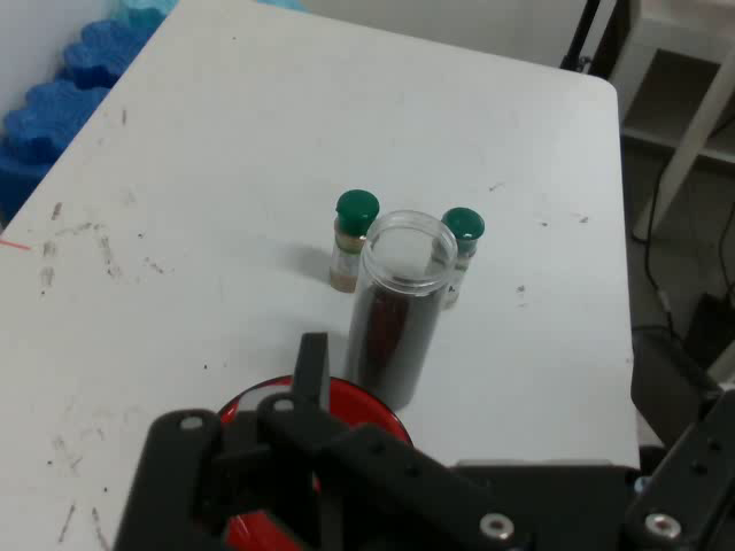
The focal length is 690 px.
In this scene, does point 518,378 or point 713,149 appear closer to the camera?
point 518,378

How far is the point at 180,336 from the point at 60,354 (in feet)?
0.31

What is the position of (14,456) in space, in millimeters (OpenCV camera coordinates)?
(-260, 133, 515)

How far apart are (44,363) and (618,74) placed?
1162 mm

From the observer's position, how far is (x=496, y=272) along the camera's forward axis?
685 mm

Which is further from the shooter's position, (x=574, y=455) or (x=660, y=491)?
(x=574, y=455)

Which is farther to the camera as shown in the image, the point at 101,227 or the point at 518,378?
the point at 101,227

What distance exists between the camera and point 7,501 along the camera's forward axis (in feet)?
1.62

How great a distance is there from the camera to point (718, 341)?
4.835 ft

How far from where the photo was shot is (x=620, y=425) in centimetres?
59.2

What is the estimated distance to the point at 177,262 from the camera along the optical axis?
647mm

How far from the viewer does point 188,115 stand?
2.568 feet

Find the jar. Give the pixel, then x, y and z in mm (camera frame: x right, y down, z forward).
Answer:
(397, 323), at (20, 33, 473)

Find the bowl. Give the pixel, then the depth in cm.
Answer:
[358, 409], 51.8 cm

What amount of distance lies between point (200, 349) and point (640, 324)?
1163 mm

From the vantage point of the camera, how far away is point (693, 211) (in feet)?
5.77

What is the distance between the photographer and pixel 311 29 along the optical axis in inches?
36.23

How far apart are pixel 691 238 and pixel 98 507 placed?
156.2cm

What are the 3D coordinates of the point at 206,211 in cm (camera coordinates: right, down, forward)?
(-16.1, -6.3, 69.2)
